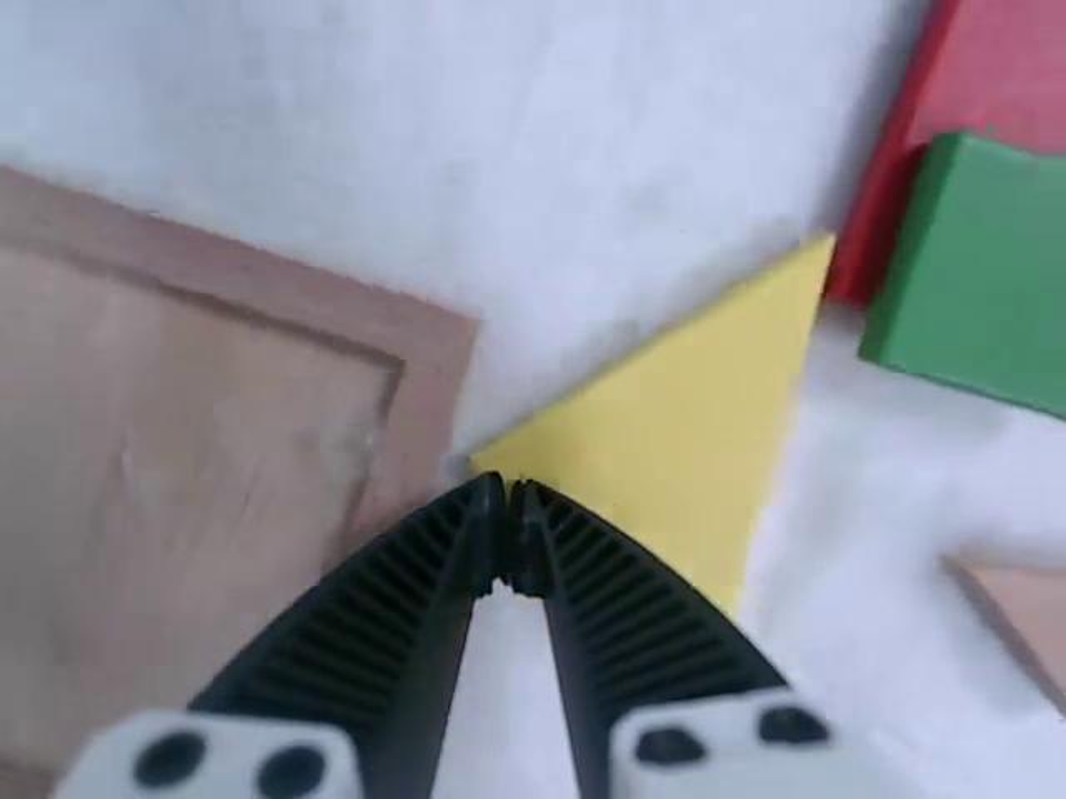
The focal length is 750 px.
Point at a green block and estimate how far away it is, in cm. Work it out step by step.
Pixel: (968, 315)
Endpoints: (961, 386), (1028, 154)
Apparent size = √((1028 - 961)² + (386 - 154)²) = 241 px
True size ≈ 4.1 cm
Depth = focal length × true size / apparent size = 750 × 4.1 / 241 = 12.8 cm
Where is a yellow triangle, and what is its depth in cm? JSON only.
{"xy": [663, 445], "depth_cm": 14.5}
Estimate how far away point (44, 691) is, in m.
0.158
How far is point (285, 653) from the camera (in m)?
0.091
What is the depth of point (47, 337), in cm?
14.5
